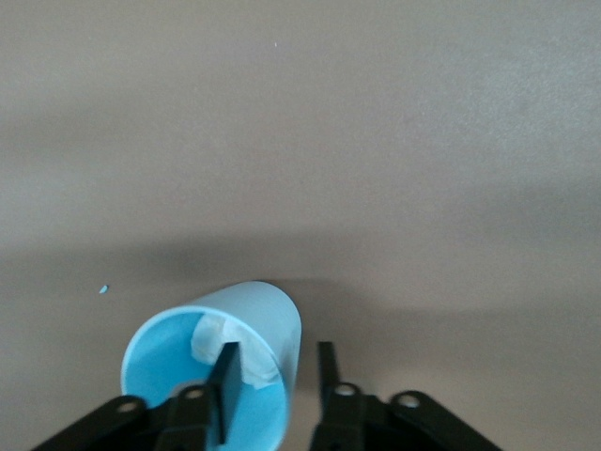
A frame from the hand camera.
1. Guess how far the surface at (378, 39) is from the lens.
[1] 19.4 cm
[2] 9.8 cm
[1] 19.4 cm
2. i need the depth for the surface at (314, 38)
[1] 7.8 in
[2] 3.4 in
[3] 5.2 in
[1] 7.8 in
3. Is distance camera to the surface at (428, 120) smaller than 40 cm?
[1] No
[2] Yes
[2] Yes
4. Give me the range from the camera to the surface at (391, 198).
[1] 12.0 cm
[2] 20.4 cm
[2] 20.4 cm
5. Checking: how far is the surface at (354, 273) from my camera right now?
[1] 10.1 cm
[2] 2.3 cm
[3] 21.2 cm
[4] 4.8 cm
[3] 21.2 cm
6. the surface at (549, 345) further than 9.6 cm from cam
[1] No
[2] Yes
[2] Yes
